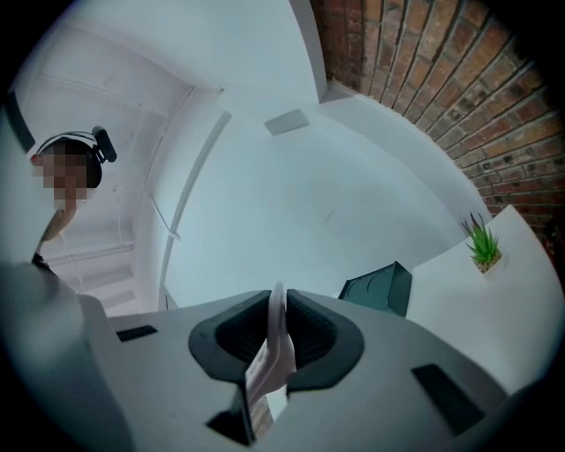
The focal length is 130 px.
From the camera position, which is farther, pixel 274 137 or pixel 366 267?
pixel 274 137

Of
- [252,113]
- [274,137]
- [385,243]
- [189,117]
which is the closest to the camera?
[385,243]

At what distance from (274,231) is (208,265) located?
0.746 m

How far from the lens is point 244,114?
2.284 ft

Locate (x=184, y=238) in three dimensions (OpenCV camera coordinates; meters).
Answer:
(-1.027, 0.149, 1.226)

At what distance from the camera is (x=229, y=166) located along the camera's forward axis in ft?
3.104

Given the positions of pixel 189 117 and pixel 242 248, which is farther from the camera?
pixel 189 117

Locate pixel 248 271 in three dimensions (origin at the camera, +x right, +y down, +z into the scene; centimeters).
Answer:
(-24.4, 34.5, 94.0)

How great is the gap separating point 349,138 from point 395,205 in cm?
42.2

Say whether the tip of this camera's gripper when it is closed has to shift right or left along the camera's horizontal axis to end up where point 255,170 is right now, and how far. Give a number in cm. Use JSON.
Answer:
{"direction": "left", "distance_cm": 17.0}

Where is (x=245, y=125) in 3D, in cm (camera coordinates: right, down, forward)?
(-27.4, -75.9, 87.4)

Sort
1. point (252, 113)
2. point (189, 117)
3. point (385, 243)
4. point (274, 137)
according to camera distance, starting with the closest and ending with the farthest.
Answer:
point (385, 243) < point (252, 113) < point (274, 137) < point (189, 117)

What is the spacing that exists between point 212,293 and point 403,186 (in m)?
1.653

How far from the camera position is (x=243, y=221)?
36.37 inches

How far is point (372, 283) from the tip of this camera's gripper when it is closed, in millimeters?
445

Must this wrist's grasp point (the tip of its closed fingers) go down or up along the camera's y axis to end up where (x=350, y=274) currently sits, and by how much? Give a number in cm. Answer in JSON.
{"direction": "down", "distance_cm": 22.9}

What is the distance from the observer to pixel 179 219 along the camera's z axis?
4.043ft

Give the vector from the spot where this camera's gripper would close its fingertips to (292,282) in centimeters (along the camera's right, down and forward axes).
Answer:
(7.8, 31.6, 71.3)

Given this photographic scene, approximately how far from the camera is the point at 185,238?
121.5 cm

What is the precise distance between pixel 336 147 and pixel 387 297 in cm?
74.3

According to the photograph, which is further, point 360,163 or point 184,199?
point 184,199

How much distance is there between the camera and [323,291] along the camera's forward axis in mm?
750

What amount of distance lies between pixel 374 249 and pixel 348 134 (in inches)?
23.98

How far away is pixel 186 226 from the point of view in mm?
1193

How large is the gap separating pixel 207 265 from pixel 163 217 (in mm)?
858

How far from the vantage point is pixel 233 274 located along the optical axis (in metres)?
0.998

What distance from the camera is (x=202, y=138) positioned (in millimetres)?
964
